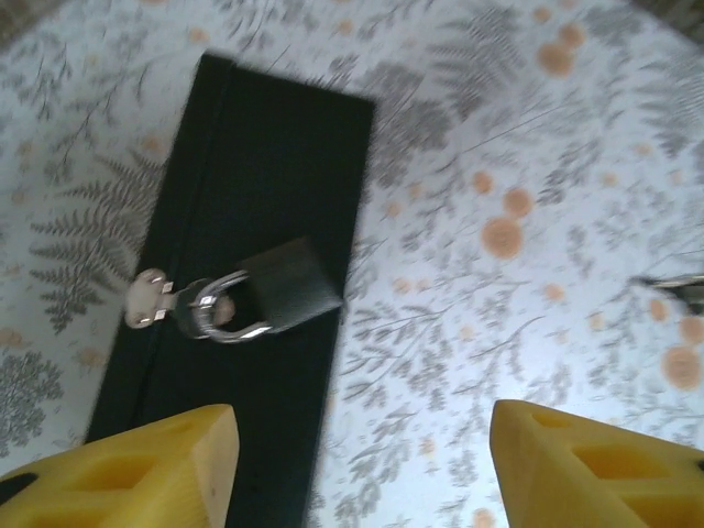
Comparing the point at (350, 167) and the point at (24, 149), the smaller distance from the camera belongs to the point at (350, 167).
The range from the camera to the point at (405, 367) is 35.0 cm.
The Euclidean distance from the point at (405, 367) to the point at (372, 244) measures 10.7 cm.
